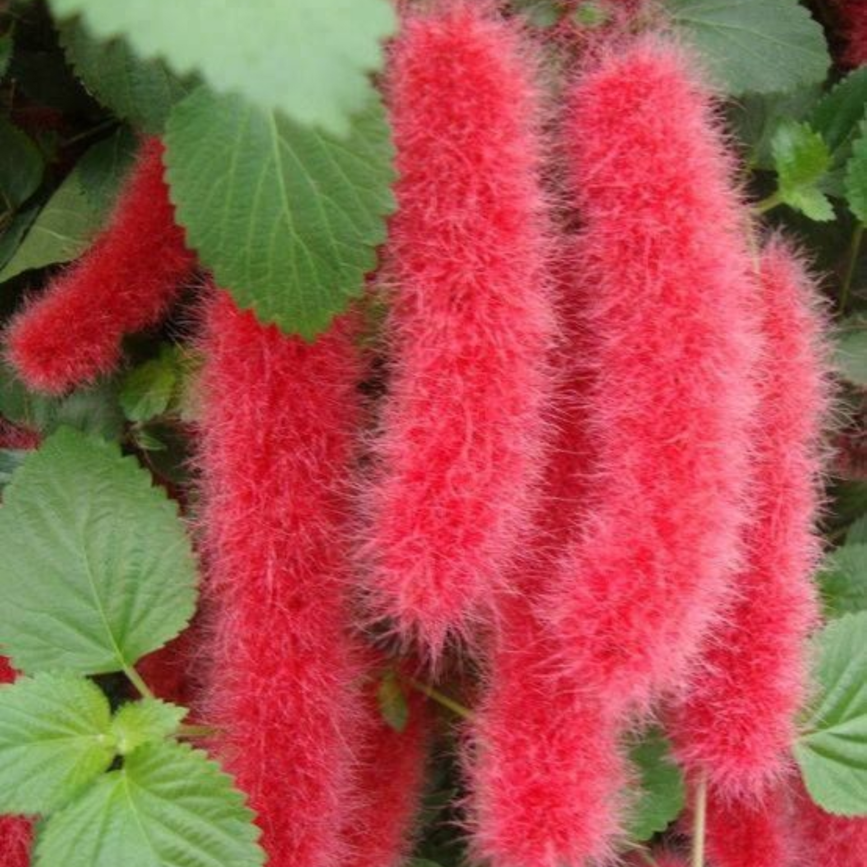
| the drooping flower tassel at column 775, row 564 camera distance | 0.31 meters |
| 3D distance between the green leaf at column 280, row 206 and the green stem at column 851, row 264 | 0.13 meters |
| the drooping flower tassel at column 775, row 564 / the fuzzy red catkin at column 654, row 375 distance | 0.04 meters |
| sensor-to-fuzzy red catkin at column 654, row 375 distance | 0.29 meters |
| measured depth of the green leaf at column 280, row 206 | 0.29 meters |
